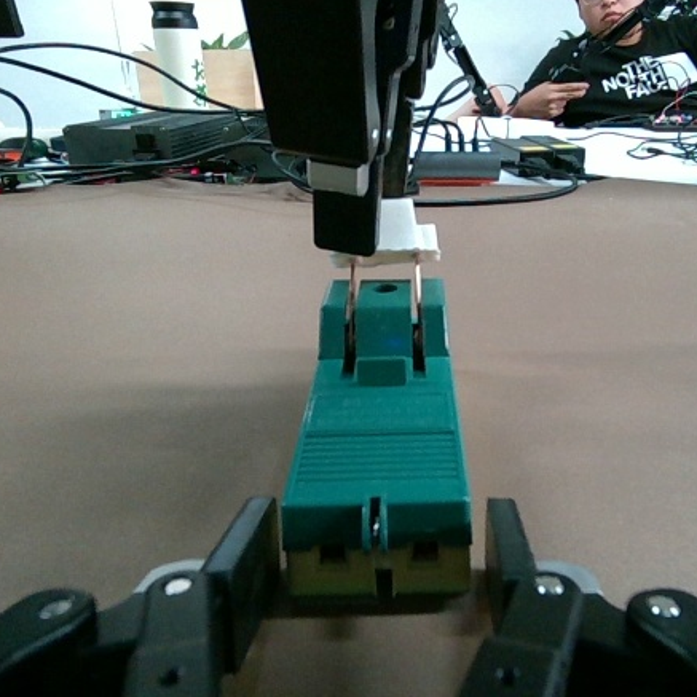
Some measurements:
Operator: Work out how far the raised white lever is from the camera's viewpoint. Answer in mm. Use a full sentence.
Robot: From where the picture was taken, the raised white lever is about 219 mm away.
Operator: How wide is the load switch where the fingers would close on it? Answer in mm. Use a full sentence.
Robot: The estimated width of the load switch is 43 mm.
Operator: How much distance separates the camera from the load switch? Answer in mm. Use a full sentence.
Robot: The camera is separated from the load switch by 159 mm.
